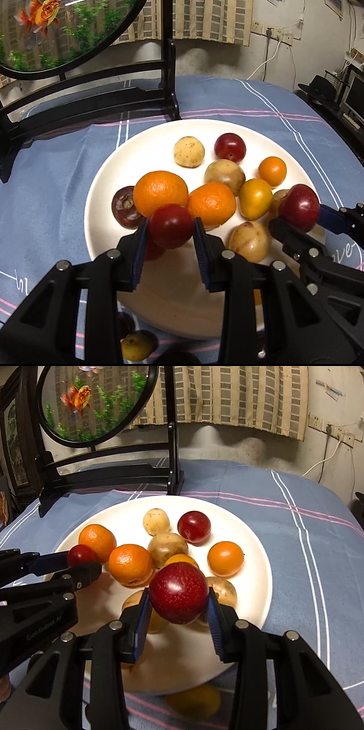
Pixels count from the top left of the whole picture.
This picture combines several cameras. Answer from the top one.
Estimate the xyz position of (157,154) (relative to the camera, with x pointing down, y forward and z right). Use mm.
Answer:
(-35, 216, -30)

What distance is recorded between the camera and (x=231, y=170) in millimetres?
173

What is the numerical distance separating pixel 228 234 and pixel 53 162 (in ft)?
0.847

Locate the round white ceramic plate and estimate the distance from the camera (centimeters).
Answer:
(114, 179), 17.9 centimeters

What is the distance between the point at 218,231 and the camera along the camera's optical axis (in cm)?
16.6

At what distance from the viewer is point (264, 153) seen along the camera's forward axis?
0.719 ft

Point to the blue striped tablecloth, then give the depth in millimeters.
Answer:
[30,201], 165 millimeters

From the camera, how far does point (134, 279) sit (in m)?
0.068

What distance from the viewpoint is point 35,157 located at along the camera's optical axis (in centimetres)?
21.6

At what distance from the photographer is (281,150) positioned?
20.7 centimetres

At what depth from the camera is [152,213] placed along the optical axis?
124 millimetres

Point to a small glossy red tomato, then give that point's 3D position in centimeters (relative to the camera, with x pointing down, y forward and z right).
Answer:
(171, 225), at (2.7, 10.5, -0.6)

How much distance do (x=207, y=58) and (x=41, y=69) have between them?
2.764ft

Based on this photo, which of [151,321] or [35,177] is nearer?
[151,321]

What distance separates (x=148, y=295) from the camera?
4.48 inches

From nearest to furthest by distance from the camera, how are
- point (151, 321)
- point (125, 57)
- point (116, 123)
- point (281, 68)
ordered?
1. point (151, 321)
2. point (116, 123)
3. point (125, 57)
4. point (281, 68)

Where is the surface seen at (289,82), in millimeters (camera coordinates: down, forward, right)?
(-670, 869, 757)

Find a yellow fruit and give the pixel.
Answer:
(136,347)

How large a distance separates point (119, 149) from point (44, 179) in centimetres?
12.6

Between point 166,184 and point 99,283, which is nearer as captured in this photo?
point 99,283

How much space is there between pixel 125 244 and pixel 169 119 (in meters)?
0.241
